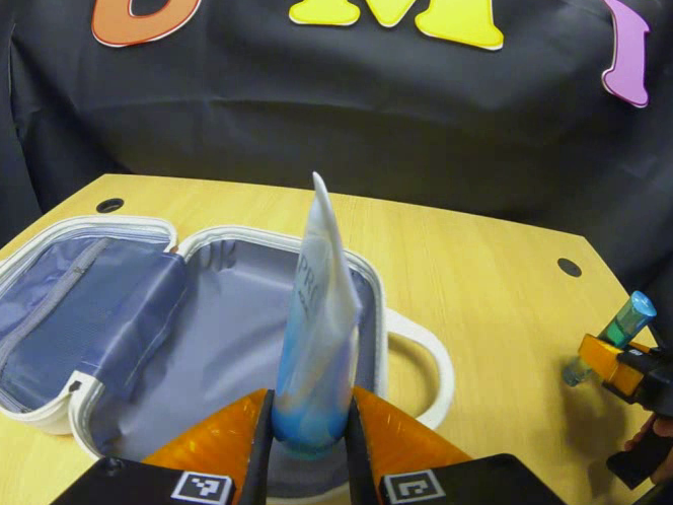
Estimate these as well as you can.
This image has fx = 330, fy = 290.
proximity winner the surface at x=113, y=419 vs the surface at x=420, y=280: the surface at x=113, y=419
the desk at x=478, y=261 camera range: 460 millimeters
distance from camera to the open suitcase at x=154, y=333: 233 millimeters
